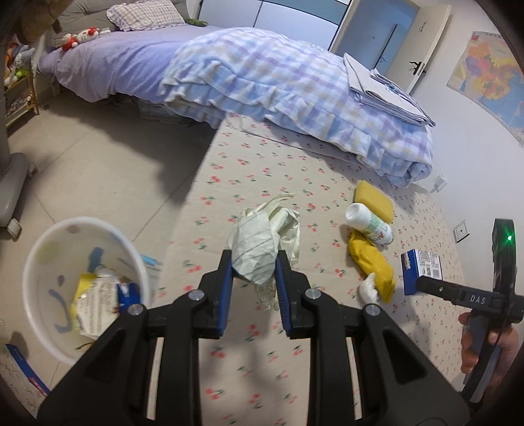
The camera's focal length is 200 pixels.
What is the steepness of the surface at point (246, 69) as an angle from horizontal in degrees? approximately 54°
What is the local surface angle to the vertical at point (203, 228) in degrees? approximately 90°
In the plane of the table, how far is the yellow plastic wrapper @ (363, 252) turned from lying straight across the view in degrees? approximately 52°
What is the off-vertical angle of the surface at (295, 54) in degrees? approximately 68°
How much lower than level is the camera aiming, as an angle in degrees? approximately 51°
